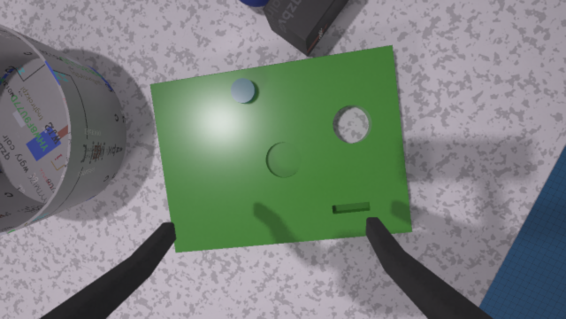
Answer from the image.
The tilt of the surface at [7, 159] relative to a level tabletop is 0 degrees.
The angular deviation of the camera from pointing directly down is 8 degrees.
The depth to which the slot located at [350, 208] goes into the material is 0.8 cm.
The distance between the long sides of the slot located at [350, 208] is 0.6 cm.
